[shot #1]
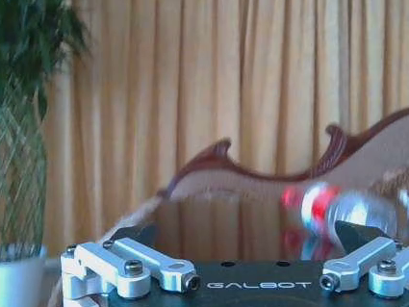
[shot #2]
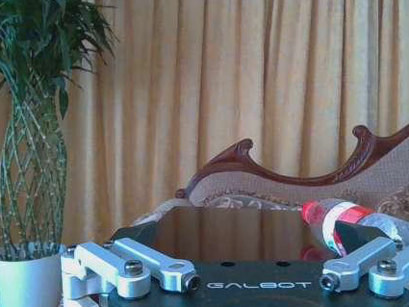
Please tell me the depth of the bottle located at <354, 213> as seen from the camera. From the lens, the bottle located at <354, 213> is about 0.41 m away.
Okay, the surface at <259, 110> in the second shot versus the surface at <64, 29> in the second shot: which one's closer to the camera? The surface at <259, 110> in the second shot and the surface at <64, 29> in the second shot differ in depth, and the closer of them is the surface at <64, 29> in the second shot.
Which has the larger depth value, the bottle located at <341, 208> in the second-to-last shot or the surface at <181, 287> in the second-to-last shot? Between the bottle located at <341, 208> in the second-to-last shot and the surface at <181, 287> in the second-to-last shot, the greater distance from the camera belongs to the bottle located at <341, 208> in the second-to-last shot.
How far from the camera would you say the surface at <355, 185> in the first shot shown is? The surface at <355, 185> in the first shot shown lies at roughly 1.76 m from the camera.
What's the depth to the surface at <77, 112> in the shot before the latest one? The surface at <77, 112> in the shot before the latest one has a depth from the camera of 2.44 m.
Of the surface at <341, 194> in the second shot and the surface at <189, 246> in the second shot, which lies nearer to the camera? Depth-wise, of the surface at <341, 194> in the second shot and the surface at <189, 246> in the second shot, the nearer is the surface at <189, 246> in the second shot.
